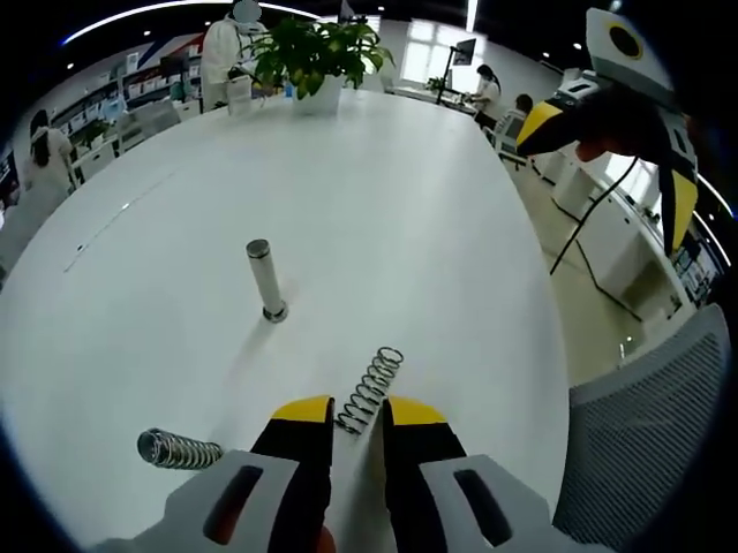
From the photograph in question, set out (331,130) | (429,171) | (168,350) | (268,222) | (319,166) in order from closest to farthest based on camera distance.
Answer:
1. (168,350)
2. (268,222)
3. (319,166)
4. (429,171)
5. (331,130)

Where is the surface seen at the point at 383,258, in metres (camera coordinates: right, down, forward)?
(0.017, -0.023, 0.197)

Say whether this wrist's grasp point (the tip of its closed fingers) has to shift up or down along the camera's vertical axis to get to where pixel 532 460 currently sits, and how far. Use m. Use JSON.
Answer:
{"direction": "down", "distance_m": 0.055}

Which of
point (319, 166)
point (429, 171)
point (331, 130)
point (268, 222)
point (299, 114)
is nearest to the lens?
point (268, 222)

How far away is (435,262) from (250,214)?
18.2cm

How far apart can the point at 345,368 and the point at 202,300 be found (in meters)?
0.115

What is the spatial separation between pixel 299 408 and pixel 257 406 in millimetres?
42

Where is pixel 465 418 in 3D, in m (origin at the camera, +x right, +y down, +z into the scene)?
(0.061, 0.078, 0.121)

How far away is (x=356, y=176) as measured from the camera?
0.956 feet

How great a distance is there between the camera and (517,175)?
2937 mm

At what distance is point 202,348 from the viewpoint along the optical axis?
12.9 cm

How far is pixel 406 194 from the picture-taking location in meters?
0.275

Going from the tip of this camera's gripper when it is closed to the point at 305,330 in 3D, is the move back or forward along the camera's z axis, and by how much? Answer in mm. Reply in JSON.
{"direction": "forward", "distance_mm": 33}

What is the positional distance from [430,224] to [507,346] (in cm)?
14.3

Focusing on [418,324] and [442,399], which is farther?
[418,324]

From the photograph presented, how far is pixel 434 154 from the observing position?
0.404 metres

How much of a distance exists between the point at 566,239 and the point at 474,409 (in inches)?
113.04

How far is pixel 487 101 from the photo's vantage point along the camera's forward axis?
7.051 feet

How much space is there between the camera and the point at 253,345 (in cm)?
13.7

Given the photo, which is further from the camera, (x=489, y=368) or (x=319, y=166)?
(x=319, y=166)

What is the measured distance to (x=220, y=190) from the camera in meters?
0.249

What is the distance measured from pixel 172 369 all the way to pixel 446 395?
17.3cm

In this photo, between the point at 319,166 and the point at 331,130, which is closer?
the point at 319,166

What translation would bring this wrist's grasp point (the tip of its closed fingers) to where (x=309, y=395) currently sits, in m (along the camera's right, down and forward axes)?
(-0.033, 0.001, 0.008)

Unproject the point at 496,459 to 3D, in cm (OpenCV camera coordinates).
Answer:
(8.0, 10.3, 10.3)

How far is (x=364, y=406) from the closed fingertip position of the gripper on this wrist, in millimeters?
10

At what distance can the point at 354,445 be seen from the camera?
10.8 cm
